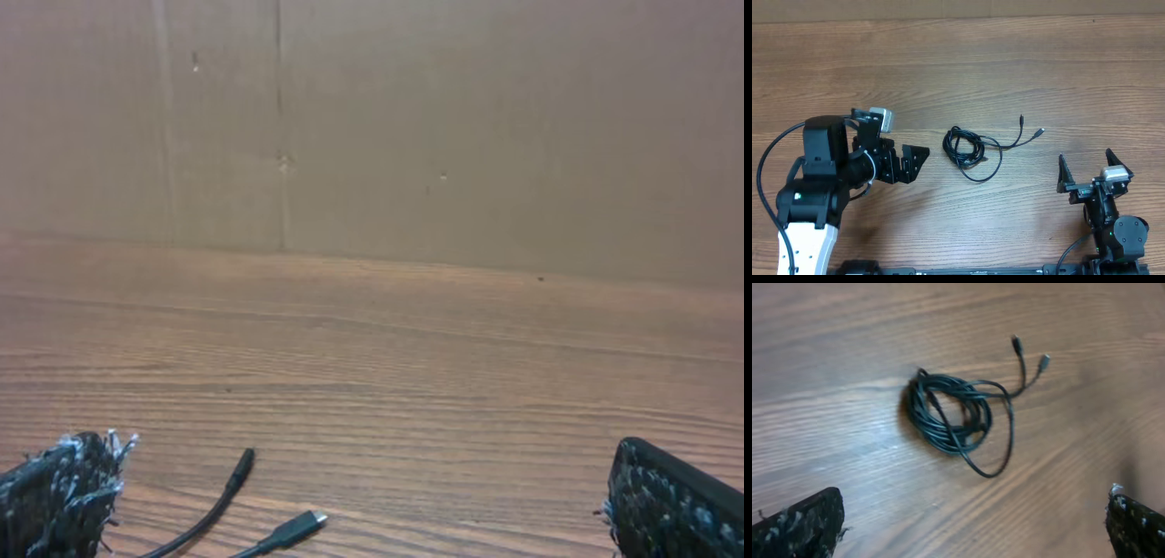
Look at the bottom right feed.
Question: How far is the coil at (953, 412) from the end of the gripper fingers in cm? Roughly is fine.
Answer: 27 cm

